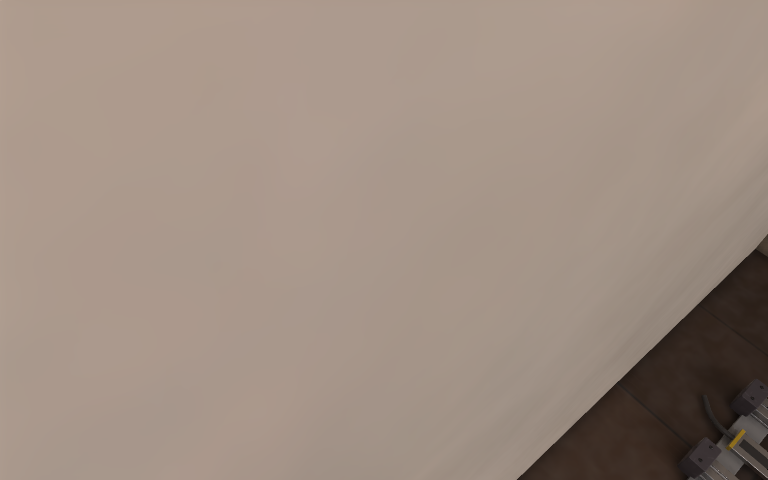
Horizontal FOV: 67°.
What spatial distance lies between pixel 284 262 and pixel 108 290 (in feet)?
0.160

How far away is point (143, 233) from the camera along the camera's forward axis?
0.122 m

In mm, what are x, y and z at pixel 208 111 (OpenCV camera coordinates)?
(-34, -25, 113)

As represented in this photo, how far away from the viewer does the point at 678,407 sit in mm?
1340

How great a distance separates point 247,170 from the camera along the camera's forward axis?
5.12 inches

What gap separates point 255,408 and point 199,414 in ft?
0.089

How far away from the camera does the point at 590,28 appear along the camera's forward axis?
7.62 inches

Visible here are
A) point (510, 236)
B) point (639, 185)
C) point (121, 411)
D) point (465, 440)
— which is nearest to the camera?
point (121, 411)

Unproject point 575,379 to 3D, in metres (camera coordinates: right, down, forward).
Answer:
(0.261, 0.190, 0.789)

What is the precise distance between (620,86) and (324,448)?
8.45 inches

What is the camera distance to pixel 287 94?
0.406ft

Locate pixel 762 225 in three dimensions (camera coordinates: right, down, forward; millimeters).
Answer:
(834, -32, 1274)

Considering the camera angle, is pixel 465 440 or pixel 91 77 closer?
pixel 91 77

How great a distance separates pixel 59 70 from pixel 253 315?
0.306ft

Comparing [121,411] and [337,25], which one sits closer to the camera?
[337,25]

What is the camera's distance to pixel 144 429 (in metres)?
0.169

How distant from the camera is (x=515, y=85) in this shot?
0.185m

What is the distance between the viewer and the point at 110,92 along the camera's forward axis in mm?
97

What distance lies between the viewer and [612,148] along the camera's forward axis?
0.936ft

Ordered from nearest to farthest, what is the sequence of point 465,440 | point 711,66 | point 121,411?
point 121,411
point 711,66
point 465,440

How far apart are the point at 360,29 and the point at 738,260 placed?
1.652 metres

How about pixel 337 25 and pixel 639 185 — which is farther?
pixel 639 185

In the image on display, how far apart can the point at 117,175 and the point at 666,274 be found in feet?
2.420
